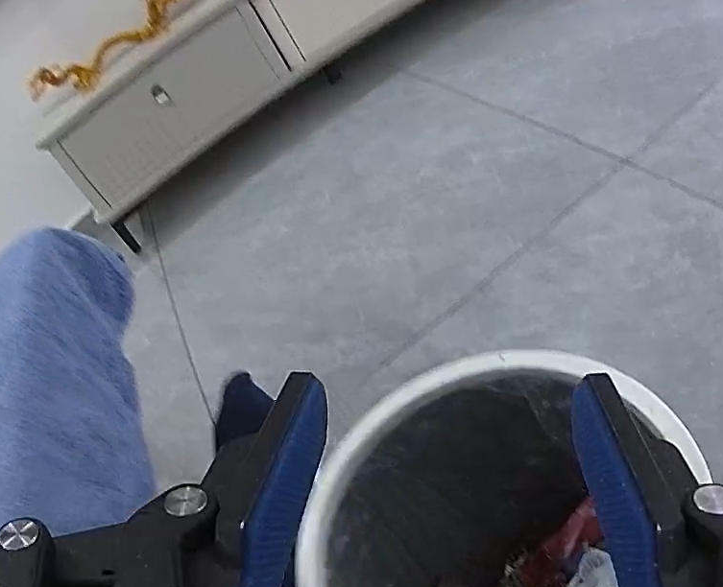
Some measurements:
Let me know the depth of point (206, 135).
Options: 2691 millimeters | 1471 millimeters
1471 millimeters
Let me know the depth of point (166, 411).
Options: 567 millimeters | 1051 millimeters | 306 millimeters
1051 millimeters
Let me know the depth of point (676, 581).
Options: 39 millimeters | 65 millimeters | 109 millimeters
65 millimeters
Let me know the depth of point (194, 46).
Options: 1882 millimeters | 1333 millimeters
1333 millimeters
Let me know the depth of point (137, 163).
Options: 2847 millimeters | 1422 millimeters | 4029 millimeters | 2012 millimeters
1422 millimeters
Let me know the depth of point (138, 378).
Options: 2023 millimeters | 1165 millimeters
1165 millimeters
